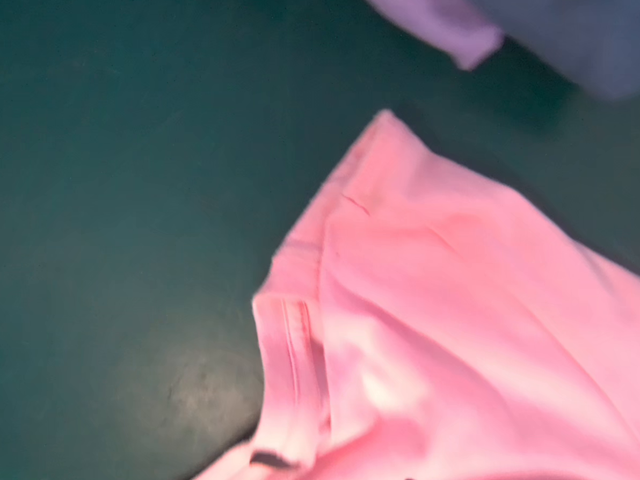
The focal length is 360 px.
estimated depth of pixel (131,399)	17.1 centimeters
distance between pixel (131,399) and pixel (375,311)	12.2 centimeters
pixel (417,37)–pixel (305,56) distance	4.7 centimeters
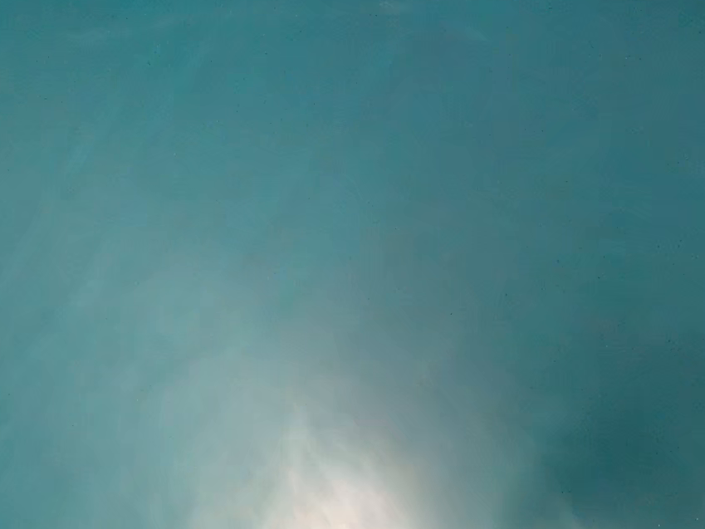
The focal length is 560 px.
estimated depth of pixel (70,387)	15.4 centimeters
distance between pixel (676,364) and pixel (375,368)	6.7 centimeters
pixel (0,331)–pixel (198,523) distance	6.6 centimeters
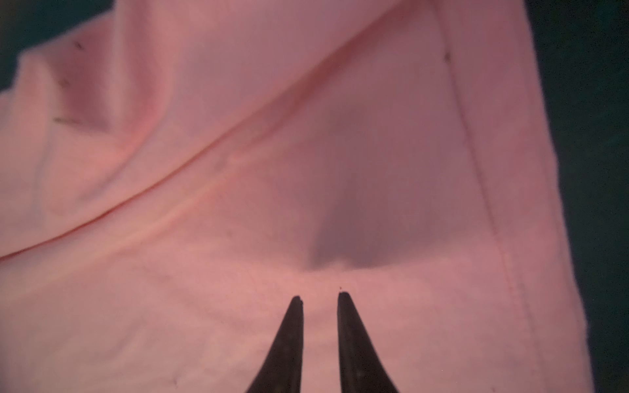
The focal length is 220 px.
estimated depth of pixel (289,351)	6.6 centimeters
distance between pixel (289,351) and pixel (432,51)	10.8 centimeters
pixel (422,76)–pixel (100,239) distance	17.0 centimeters
